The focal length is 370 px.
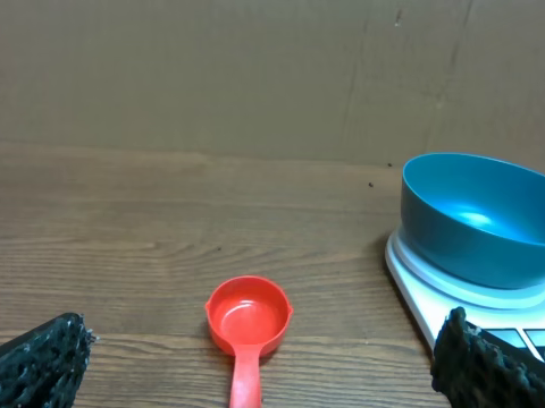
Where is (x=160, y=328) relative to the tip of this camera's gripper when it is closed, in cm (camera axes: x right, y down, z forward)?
(-8.9, 6.7, 20.2)

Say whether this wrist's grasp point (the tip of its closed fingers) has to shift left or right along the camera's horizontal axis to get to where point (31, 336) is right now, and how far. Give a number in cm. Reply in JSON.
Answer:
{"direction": "left", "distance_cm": 4.9}

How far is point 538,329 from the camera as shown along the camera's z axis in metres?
0.30

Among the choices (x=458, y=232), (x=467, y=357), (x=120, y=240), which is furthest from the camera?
(x=120, y=240)

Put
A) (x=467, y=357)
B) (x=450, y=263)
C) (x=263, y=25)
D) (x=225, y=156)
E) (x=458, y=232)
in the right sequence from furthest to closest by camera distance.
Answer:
(x=225, y=156)
(x=263, y=25)
(x=450, y=263)
(x=458, y=232)
(x=467, y=357)

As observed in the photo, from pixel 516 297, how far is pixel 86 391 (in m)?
0.34

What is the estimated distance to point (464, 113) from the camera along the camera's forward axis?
600 millimetres

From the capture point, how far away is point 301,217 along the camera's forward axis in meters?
0.46

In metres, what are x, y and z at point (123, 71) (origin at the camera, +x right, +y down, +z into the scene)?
(-0.220, -0.195, 0.537)

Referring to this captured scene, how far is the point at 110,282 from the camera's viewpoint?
336mm

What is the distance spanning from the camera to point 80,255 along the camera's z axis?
1.197 feet

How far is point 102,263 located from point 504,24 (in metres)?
0.62

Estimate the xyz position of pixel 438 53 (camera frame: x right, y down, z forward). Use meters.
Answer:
(0.248, -0.225, 0.550)

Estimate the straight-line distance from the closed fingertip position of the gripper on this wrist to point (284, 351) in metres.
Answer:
0.21

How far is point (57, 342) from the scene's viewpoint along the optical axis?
3.24 inches

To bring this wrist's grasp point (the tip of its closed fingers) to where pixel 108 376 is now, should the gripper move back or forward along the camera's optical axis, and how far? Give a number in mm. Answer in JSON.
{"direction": "forward", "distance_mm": 162}

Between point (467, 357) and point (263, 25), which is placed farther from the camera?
point (263, 25)

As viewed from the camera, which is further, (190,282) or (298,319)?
(190,282)

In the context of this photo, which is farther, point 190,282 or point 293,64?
point 293,64

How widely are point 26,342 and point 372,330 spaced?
0.29 m

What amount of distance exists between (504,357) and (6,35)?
0.65 m

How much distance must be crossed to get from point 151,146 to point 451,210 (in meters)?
0.45

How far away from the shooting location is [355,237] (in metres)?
0.44

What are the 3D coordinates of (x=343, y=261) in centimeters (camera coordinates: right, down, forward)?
(7.6, 6.1, 39.6)

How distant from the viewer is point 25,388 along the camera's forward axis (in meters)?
0.07

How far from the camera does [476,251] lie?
291mm

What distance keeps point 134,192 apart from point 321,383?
33.8 cm
